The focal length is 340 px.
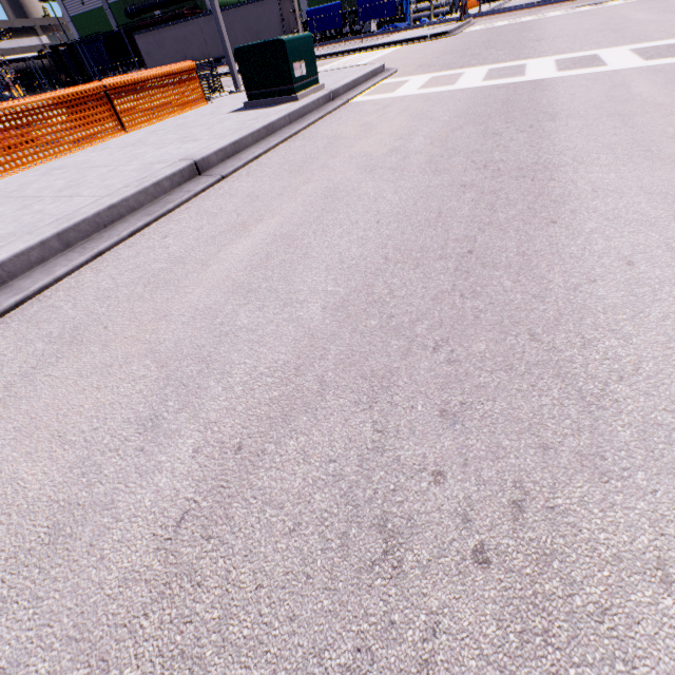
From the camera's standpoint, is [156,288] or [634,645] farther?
[156,288]

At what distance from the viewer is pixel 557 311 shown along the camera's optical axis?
6.11 ft

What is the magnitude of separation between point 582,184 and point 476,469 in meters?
2.96

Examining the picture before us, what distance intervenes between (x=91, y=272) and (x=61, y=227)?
0.76 m

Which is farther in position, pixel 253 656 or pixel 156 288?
pixel 156 288

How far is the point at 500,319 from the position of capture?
1891 mm

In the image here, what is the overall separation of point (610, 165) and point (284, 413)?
3.76 m

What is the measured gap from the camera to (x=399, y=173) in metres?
3.89

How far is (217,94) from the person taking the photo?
12.2m

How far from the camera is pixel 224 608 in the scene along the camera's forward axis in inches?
43.6

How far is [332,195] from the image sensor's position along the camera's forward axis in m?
3.70

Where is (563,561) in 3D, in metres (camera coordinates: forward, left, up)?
(1.06, -0.71, -0.70)

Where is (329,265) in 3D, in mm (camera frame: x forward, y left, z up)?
(2617, 61, 560)

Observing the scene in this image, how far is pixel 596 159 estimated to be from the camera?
329 centimetres

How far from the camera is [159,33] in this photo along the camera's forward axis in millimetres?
28531

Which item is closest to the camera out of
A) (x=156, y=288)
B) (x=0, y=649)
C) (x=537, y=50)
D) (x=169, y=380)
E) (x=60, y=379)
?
(x=0, y=649)

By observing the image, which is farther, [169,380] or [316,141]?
[316,141]

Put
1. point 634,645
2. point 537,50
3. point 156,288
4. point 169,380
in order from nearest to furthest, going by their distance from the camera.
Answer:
point 634,645 < point 169,380 < point 156,288 < point 537,50

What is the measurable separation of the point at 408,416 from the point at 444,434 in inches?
6.7

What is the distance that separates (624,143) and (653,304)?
2790mm

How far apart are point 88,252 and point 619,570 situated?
4420 mm

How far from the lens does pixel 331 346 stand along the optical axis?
194 centimetres

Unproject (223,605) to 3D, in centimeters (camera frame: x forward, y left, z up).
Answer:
(111, 38, -88)
